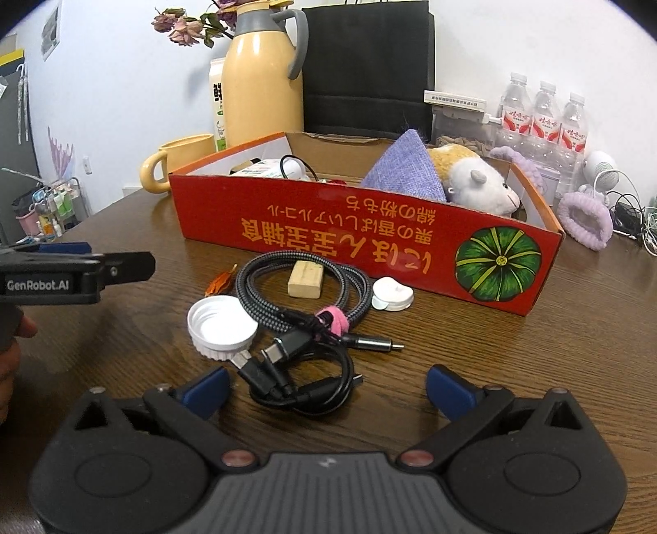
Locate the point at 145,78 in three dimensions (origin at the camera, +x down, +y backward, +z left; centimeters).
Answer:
(-74.2, -69.4, 62.5)

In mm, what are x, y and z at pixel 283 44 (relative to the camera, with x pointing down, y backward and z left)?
(-391, -352, 71)

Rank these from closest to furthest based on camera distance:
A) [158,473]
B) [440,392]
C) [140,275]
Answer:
[158,473], [440,392], [140,275]

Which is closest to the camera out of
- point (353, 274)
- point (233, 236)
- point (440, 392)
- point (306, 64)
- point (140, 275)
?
point (440, 392)

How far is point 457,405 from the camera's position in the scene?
0.10 m

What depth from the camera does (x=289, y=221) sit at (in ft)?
0.72

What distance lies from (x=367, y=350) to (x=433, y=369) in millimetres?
49

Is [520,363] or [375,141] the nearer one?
[520,363]

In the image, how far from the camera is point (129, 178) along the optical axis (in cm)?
100.6

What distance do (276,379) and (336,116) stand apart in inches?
20.40

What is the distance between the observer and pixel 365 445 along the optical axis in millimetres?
127

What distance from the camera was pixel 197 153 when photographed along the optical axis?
1.294 feet

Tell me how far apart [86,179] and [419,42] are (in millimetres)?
1684

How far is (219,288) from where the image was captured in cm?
20.2

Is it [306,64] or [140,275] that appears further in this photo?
[306,64]

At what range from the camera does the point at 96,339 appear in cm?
17.3

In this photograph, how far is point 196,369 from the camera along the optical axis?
158 mm

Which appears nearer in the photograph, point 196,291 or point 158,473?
point 158,473

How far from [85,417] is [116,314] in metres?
0.17

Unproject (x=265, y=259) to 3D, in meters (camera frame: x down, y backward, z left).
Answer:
(-0.027, -0.215, 0.046)

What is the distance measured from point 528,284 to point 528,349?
0.04 metres

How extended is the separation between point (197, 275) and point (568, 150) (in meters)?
0.62

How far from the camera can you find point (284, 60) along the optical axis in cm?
36.0
